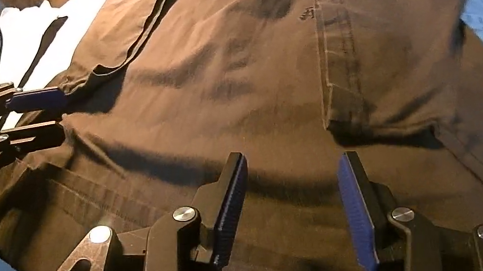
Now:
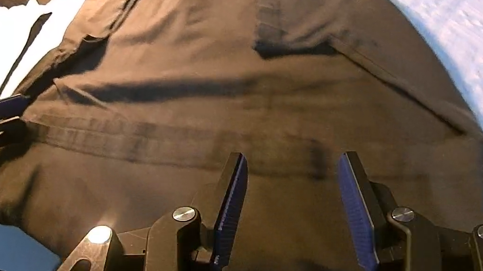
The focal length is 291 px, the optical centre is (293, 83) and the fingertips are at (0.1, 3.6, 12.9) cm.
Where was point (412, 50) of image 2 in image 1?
out of view
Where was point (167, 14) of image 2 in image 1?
[199, 48]
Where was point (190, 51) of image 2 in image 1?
[231, 112]
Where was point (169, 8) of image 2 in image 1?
[202, 38]
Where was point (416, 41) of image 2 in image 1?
out of view
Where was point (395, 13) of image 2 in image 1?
out of view
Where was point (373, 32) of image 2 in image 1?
out of view
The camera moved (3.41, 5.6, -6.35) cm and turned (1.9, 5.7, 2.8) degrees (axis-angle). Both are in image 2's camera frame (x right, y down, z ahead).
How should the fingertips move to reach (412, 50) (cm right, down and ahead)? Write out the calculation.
Match in image 1: out of view, so can't triangulate
Depth ≈ 18.4 cm
Right of the camera ≈ 8.1 cm
Down from the camera ≈ -2.2 cm
From the fingertips = (right, down, depth) - fingertips = (8.1, -2.2, 18.4) - (0.1, 3.6, 12.9) = (8.0, -5.8, 5.5) cm
Between the fingers? no
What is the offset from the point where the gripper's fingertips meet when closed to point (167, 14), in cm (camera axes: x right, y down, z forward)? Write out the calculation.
Match in image 1: (199, 48)
Lens distortion: too large to triangulate
Depth ≈ 28.2 cm
Right of the camera ≈ -13.3 cm
Down from the camera ≈ -7.3 cm
From the fingertips = (right, down, depth) - fingertips = (-13.3, -7.3, 28.2) - (0.1, 3.6, 12.9) = (-13.4, -10.9, 15.3) cm
Between the fingers? no
